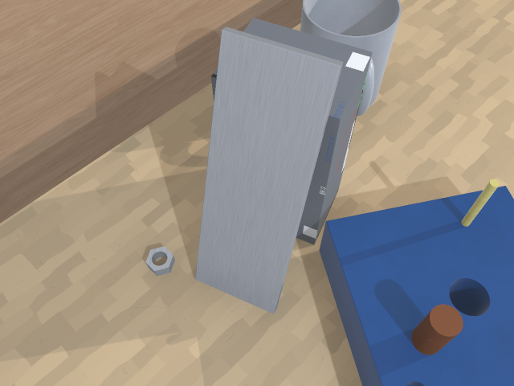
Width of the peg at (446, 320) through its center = 2 cm
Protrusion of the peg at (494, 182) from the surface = 5 cm
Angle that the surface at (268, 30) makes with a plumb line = 90 degrees
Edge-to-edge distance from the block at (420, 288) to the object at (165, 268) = 12 cm
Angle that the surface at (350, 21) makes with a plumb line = 0 degrees
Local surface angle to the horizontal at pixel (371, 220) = 0 degrees
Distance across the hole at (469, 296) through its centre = 3 cm
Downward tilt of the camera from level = 57 degrees
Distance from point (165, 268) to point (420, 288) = 19 cm
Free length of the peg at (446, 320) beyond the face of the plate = 4 cm
